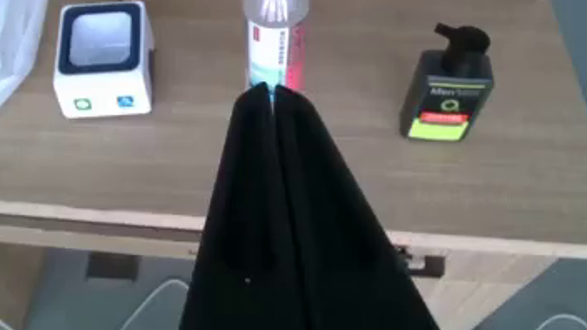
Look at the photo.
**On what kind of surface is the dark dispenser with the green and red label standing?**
It is standing on a wooden surface.

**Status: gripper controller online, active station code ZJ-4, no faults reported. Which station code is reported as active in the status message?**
Station code ZJ-4

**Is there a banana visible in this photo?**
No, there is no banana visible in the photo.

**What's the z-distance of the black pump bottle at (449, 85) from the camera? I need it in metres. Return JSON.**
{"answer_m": 0.525}

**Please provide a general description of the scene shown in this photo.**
The photo looks down on a wooden surface holding a white box-shaped device with a dark-framed top, a clear bottle with a label, and a black pump bottle. A black two-fingered gripper extends from the bottom of the view towards the middle item. A grey floor with a pale cable is visible below the edge of the surface.

